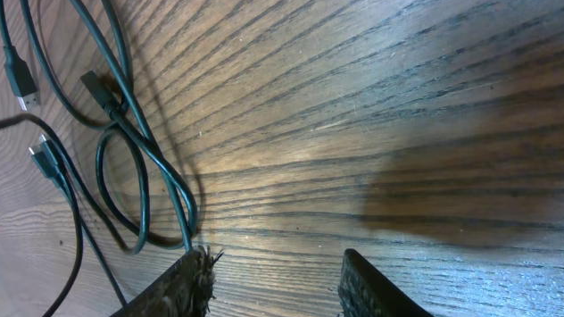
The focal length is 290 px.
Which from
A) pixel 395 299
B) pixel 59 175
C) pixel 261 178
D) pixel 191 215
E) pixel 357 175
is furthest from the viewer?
pixel 59 175

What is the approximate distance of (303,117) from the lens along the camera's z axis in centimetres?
10.8

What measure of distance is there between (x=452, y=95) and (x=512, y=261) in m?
0.052

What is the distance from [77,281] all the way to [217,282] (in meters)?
0.269

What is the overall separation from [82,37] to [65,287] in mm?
311

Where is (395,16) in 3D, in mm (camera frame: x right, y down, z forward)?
(32, -40, 82)

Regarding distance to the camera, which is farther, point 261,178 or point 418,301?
point 261,178

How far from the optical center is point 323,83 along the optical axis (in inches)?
3.92

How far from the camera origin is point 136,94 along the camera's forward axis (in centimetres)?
16.0

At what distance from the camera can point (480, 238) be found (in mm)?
88

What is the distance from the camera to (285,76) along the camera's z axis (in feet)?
0.350

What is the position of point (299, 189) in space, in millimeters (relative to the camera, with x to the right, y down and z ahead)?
(7, 13, 119)

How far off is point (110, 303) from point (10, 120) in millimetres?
213

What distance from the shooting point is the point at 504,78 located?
73 millimetres

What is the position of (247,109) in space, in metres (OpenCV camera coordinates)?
(-0.014, -0.020, 0.121)

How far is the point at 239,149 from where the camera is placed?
0.130 meters

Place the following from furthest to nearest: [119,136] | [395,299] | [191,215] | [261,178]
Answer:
[119,136] > [191,215] > [261,178] > [395,299]

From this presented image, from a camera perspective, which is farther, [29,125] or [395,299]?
[29,125]

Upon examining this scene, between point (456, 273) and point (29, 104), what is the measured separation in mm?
316

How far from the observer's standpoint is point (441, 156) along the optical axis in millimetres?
87

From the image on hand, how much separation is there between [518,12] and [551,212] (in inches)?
2.04

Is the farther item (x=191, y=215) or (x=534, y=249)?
(x=191, y=215)

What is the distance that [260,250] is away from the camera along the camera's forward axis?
0.470 ft
